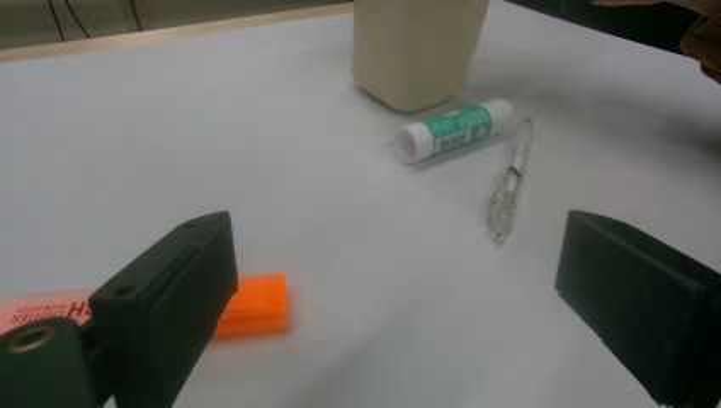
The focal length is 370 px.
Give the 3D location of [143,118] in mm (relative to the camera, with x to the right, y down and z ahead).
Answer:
(-162, -64, 273)

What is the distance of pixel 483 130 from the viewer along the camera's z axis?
270 millimetres

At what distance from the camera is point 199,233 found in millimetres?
79

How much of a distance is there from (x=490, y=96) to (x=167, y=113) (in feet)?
0.916

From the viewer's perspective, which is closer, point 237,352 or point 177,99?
point 237,352

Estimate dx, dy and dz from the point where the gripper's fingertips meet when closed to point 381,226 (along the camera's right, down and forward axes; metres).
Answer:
(0.002, 0.006, 0.099)

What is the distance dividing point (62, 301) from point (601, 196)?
0.999 ft

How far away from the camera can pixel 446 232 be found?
0.699ft

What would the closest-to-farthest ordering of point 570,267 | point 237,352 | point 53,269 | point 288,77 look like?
point 570,267, point 237,352, point 53,269, point 288,77

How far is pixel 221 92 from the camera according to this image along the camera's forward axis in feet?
1.013

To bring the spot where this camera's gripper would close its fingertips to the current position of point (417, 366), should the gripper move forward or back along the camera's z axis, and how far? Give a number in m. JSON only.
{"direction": "forward", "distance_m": 0.042}

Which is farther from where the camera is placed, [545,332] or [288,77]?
[288,77]

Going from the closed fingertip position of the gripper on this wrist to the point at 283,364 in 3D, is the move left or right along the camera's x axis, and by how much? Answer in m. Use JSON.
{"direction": "left", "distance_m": 0.042}

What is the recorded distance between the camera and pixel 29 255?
0.588ft

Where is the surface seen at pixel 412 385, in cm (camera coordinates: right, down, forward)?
(2.1, 7.4, 15.0)

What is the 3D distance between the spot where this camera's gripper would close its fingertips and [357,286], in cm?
7.7

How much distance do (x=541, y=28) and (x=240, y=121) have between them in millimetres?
451

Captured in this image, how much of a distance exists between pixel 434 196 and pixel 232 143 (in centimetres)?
14.4

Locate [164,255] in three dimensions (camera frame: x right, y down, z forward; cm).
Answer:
(-3.7, 1.0, 6.9)

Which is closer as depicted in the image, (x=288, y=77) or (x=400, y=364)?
(x=400, y=364)

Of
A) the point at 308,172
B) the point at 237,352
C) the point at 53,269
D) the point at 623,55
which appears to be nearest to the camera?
the point at 237,352

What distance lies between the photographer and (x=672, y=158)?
291mm

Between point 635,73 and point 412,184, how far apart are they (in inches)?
13.84

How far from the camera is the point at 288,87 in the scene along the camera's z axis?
1.065ft

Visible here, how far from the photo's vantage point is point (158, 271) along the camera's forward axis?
6.4cm

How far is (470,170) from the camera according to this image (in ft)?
0.843

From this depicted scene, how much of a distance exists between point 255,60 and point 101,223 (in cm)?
22.4
